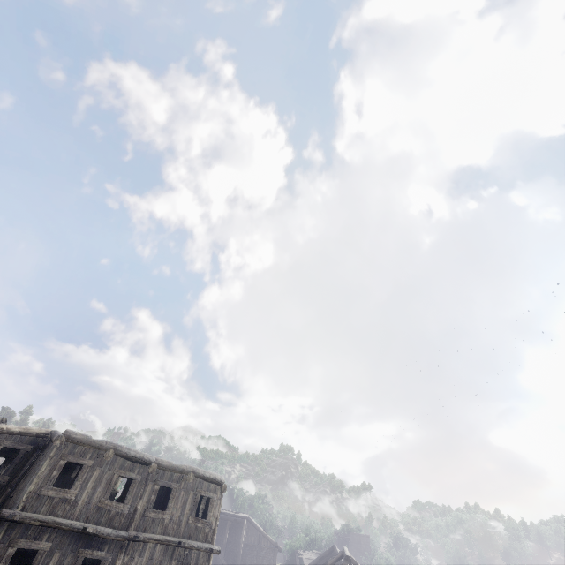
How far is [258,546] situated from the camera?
40688 mm

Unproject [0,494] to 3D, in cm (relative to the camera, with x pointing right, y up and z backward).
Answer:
(-1186, -893, -1188)

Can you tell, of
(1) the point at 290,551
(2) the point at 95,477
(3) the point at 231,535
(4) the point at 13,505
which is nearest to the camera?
(4) the point at 13,505

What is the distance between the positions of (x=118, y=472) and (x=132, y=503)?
5.04 ft

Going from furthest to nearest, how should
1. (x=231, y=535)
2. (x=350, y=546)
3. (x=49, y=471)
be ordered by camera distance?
(x=350, y=546)
(x=231, y=535)
(x=49, y=471)

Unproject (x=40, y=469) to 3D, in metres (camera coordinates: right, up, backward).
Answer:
(-9.80, -7.55, -11.42)

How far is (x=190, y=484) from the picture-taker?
15047mm

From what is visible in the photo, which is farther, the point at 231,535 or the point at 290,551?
the point at 290,551

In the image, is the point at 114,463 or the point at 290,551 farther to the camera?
the point at 290,551

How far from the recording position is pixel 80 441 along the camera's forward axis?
12.7 meters

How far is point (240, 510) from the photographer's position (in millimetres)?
76562

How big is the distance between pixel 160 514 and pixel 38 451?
6368 millimetres

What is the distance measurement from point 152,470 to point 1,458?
36.1m

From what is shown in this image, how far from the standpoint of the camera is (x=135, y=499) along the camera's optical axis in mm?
13172

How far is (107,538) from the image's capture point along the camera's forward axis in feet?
38.9

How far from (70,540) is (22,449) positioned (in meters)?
4.64

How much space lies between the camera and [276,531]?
55.1 meters

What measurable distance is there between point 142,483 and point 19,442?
5829 millimetres

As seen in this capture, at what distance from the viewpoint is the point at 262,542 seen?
41094 millimetres

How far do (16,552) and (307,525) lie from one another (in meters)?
53.3

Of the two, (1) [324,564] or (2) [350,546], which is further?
(2) [350,546]

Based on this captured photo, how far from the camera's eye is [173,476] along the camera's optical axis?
14.7 meters

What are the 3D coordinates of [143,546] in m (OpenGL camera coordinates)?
(-6.18, -11.72, -12.56)
